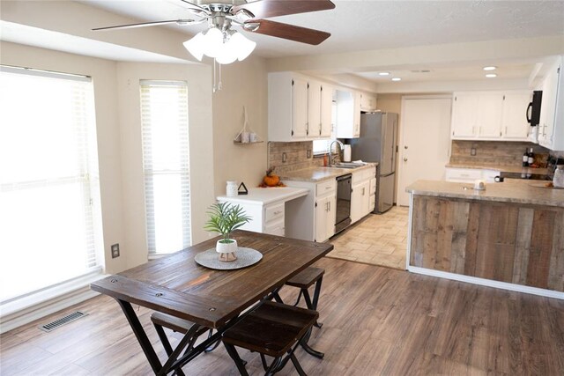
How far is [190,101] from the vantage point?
3.82 meters

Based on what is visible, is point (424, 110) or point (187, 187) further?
point (424, 110)

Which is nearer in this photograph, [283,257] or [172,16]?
[283,257]

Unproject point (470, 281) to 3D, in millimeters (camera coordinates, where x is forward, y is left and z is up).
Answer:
(3924, -1887, -937)

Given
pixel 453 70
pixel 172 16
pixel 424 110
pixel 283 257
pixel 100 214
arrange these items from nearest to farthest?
pixel 283 257
pixel 172 16
pixel 100 214
pixel 453 70
pixel 424 110

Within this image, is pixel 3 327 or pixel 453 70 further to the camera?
pixel 453 70

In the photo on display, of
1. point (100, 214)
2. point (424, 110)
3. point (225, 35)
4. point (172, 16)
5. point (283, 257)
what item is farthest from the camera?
point (424, 110)

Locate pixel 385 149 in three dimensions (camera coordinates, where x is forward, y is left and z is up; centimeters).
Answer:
(686, -182, 68)

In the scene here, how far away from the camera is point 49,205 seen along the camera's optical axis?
3.24 meters

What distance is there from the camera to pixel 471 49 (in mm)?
3719

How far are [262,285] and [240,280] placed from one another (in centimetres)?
14

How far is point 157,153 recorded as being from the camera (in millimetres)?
3879

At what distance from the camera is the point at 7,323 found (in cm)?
290

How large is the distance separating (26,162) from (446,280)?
13.0ft

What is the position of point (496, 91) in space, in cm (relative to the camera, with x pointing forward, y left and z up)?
(635, -348, 157)

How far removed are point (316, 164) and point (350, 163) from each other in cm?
73

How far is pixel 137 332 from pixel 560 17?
354cm

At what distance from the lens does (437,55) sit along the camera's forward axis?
12.6 feet

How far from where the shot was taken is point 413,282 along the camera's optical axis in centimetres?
394

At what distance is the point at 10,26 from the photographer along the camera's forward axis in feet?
7.71

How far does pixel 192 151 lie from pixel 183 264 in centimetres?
186

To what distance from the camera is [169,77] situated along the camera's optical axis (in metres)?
3.75

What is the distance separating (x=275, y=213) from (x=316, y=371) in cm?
183
